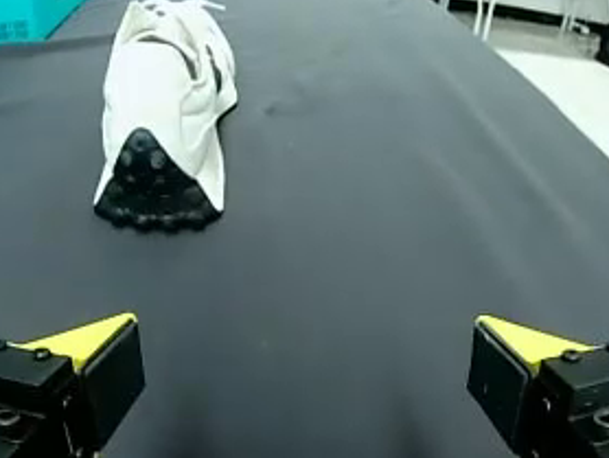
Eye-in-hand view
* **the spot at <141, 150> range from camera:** 25.1 cm
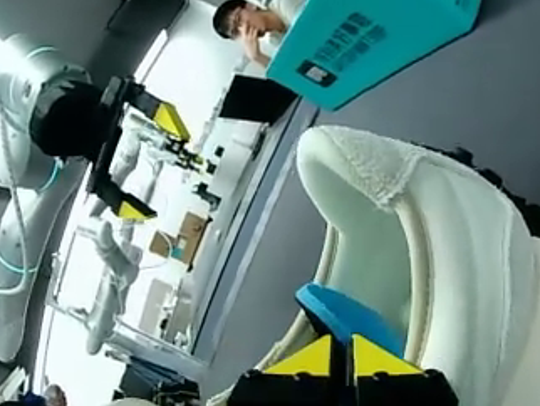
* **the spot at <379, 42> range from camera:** 35.1 cm
